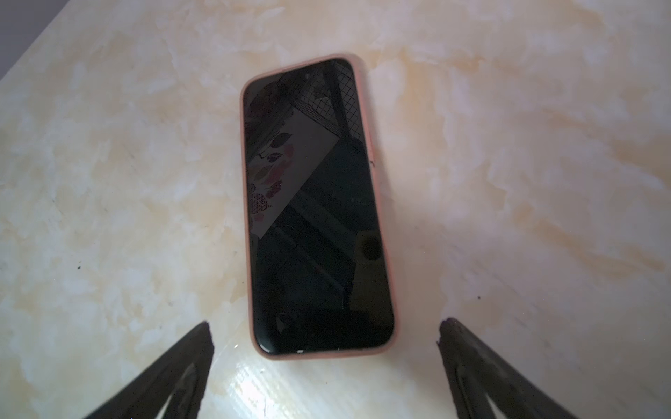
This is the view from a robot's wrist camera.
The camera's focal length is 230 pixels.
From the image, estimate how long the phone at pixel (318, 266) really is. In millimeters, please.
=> 151 mm
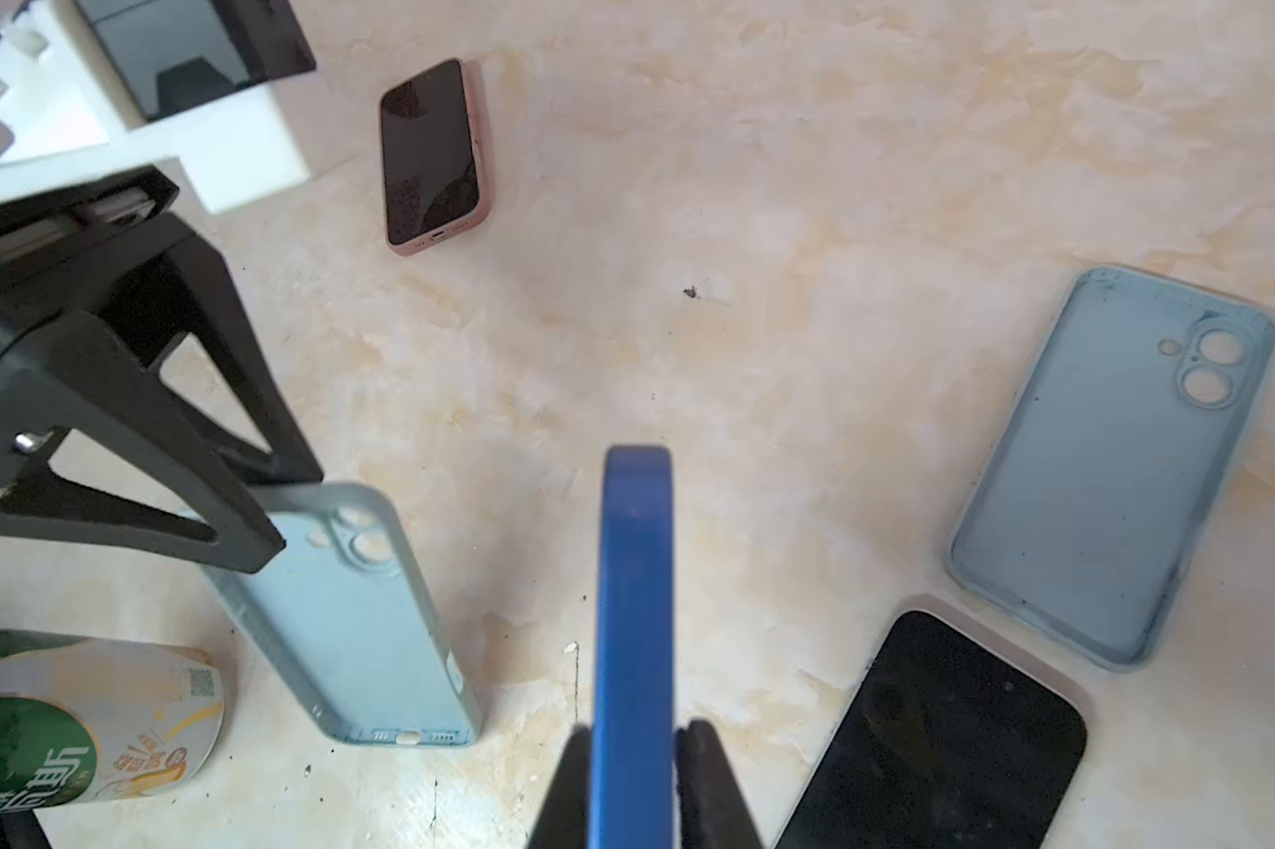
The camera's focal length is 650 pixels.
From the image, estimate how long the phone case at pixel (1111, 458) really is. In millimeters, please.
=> 153 mm
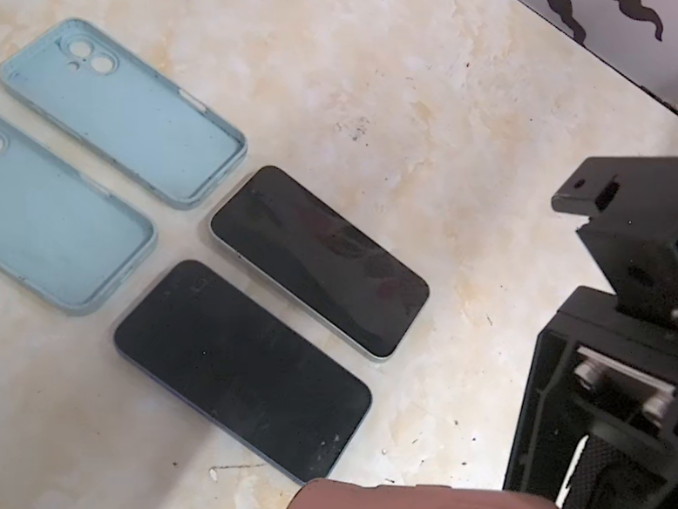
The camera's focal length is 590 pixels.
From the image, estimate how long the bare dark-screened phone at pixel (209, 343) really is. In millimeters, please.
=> 147 mm
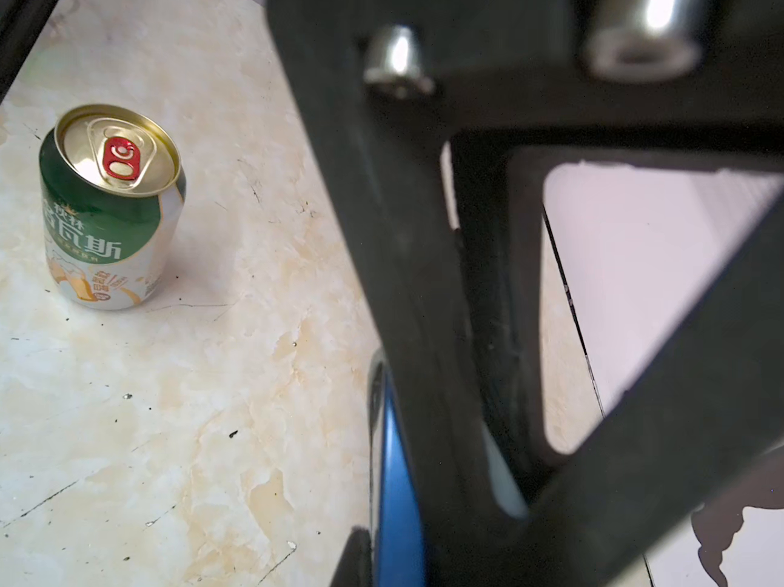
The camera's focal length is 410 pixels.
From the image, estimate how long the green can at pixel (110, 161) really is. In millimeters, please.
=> 117 mm
